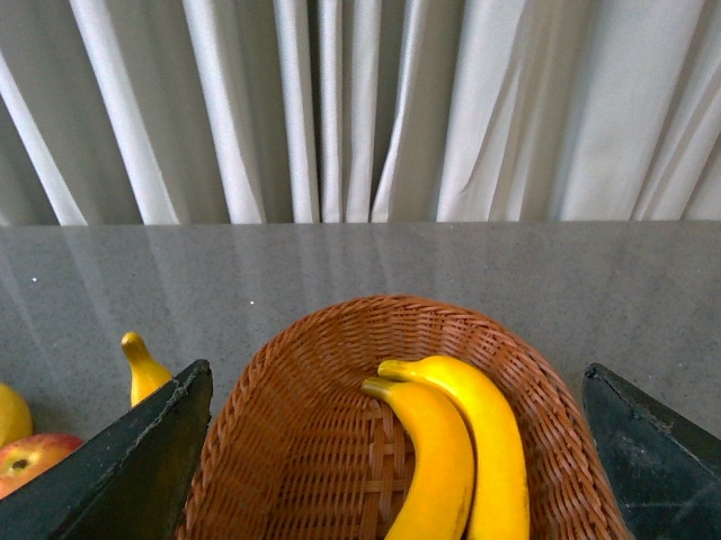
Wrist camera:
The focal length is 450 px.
the banana at (436, 505) fingertip range: 19.4 cm
the apple at (26, 458) up/down from approach axis (gripper frame): 16.9 cm down
the wicker basket at (306, 458) height off gripper centerline, wrist view: 21.5 cm down
TCP to the apple at (26, 458) along tool axis: 10.7 cm
fingertip plane to the wicker basket at (306, 458): 14.4 cm
